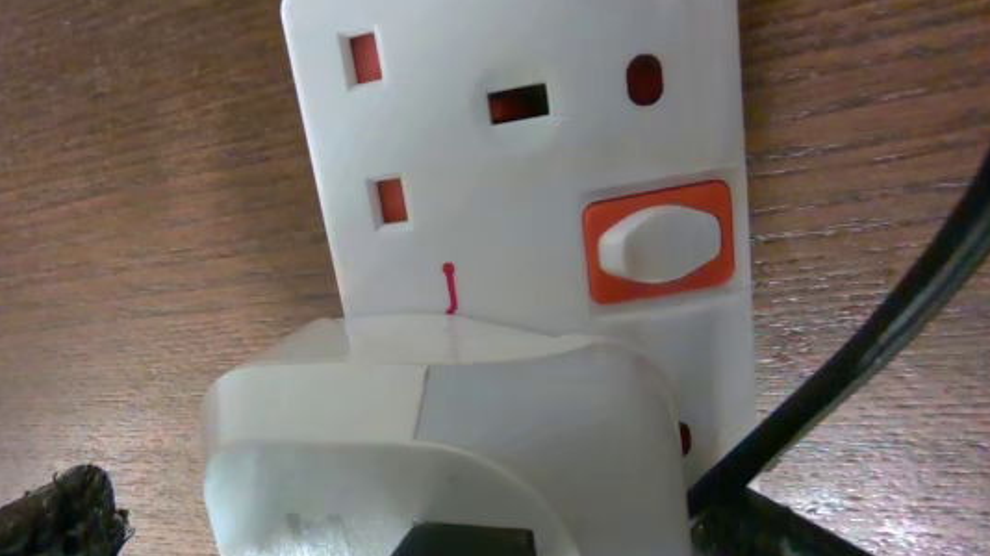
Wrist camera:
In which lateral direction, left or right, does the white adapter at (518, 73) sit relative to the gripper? Right.
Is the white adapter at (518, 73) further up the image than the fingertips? Yes.
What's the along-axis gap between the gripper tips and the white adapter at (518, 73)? 17 millimeters.
